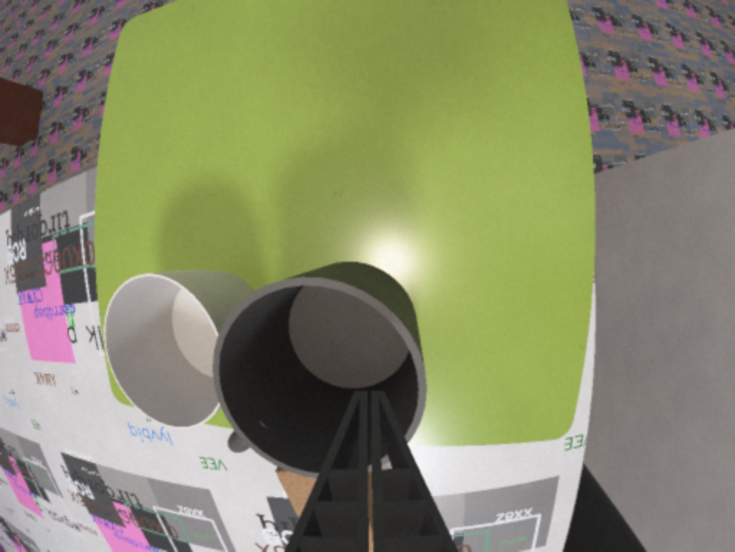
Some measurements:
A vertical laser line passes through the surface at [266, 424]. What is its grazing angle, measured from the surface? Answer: 0°
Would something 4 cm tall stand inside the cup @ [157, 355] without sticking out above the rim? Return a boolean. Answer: True
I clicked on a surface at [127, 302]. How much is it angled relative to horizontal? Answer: 89°
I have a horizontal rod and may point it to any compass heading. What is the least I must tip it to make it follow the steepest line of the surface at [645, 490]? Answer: 90°
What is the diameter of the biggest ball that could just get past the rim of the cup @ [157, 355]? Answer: 8 cm
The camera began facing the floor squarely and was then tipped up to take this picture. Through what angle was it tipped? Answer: 8°
